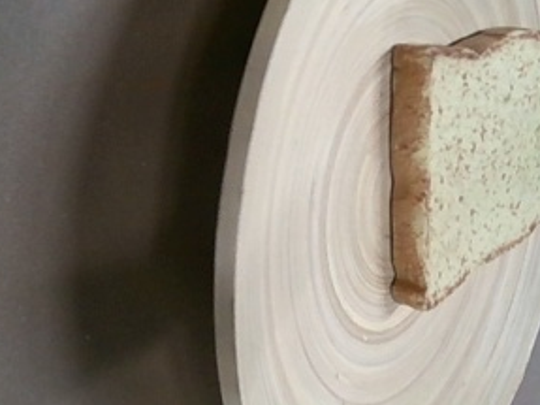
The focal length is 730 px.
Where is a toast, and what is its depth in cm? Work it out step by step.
Position in the image: (492, 159)
Opposite edges: (484, 31), (484, 262)
Size in the image = 262 − 31 = 231 px
Actual size ≈ 11.0 cm
Depth = focal length × actual size / size in the image = 730 × 11.0 / 231 = 34.8 cm
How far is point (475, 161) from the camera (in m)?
0.33
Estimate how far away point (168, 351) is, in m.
0.24
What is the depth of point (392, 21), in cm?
29.0
